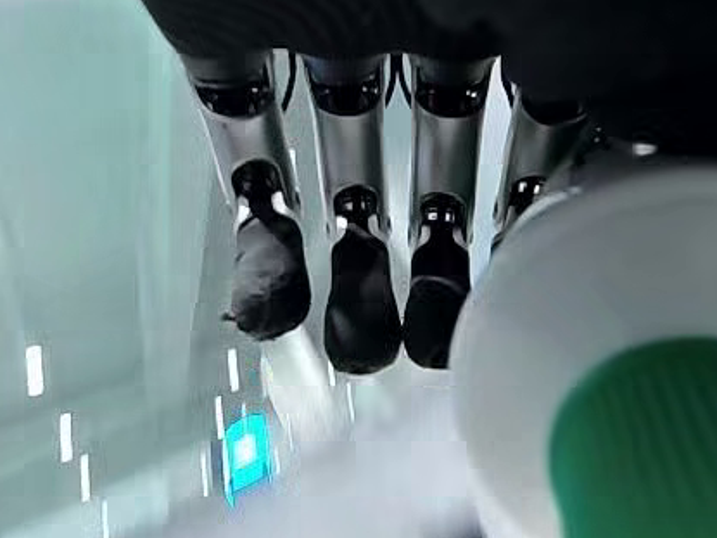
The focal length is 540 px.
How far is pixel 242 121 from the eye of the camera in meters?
0.135

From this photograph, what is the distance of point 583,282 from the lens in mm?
65

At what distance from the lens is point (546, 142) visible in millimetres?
108

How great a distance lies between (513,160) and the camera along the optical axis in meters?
0.119

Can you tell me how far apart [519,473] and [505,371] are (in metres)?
0.014

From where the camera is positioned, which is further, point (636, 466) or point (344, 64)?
point (344, 64)

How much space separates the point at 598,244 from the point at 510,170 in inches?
2.38

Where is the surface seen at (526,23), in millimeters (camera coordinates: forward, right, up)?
(55, 17, 25)

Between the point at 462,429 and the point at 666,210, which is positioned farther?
the point at 462,429

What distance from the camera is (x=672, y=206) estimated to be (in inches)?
2.31

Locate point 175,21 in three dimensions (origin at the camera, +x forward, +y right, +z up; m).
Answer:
(0.079, -0.025, 0.034)

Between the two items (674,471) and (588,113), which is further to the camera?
(588,113)

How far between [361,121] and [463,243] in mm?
46

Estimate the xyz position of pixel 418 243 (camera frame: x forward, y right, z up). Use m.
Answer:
(0.155, 0.018, 0.007)

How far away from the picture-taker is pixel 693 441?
1.69 inches

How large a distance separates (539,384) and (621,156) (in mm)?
34

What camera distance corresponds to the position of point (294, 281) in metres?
0.141

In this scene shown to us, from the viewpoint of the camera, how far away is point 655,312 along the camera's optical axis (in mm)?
59

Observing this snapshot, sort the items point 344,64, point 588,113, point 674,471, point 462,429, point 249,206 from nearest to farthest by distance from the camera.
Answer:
point 674,471, point 588,113, point 462,429, point 344,64, point 249,206

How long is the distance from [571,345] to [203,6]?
6.4 centimetres

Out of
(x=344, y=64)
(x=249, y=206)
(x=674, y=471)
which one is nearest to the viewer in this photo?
(x=674, y=471)

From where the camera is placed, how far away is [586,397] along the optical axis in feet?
0.203
